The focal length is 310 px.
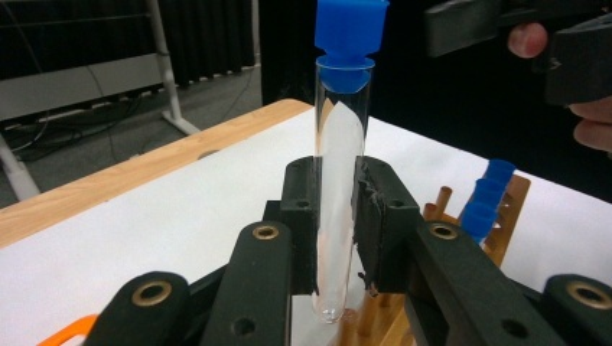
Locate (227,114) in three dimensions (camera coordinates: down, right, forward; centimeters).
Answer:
(-36.6, -49.0, 194.6)

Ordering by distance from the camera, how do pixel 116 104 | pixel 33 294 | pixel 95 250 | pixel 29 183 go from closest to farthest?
pixel 33 294, pixel 95 250, pixel 29 183, pixel 116 104

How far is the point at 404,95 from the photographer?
961 millimetres

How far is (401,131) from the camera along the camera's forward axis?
0.511 meters

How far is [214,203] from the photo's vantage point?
351 mm

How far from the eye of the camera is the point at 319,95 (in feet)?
0.221

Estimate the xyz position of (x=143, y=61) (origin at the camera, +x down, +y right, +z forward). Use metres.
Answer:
(-0.561, -0.811, 1.554)

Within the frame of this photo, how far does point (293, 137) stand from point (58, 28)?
1.731 m

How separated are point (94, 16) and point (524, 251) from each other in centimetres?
207.6

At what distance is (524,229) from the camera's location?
337 millimetres

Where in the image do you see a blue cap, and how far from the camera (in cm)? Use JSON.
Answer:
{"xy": [350, 28], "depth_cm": 5.7}

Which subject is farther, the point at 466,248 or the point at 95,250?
the point at 95,250

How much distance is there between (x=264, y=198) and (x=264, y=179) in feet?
0.118

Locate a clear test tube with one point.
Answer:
(337, 179)

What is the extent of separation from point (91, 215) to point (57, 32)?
174.0 cm

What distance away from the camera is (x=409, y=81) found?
0.932m

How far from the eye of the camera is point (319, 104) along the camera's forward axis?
0.069 metres

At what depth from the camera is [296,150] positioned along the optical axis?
44.9 cm
